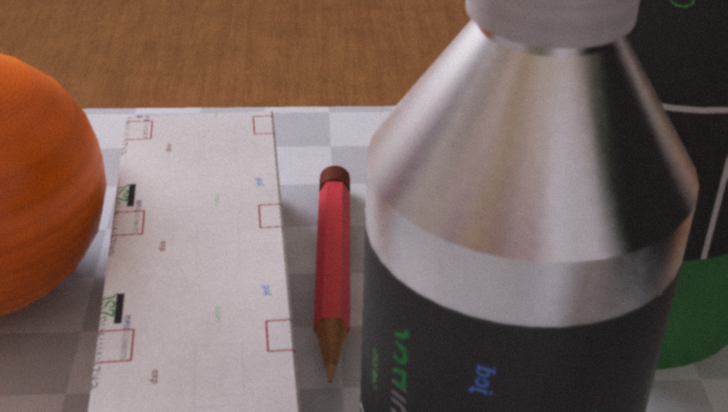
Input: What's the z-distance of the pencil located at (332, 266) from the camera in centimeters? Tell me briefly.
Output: 32.6cm from the camera.
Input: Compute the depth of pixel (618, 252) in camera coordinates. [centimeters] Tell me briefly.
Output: Approximately 18.2cm.
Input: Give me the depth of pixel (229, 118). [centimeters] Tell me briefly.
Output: Maybe 34.9cm.
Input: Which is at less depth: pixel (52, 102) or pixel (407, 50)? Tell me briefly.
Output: Pixel (52, 102), by the look of it.
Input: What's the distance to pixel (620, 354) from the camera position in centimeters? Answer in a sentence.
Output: I'd estimate 19.8cm.
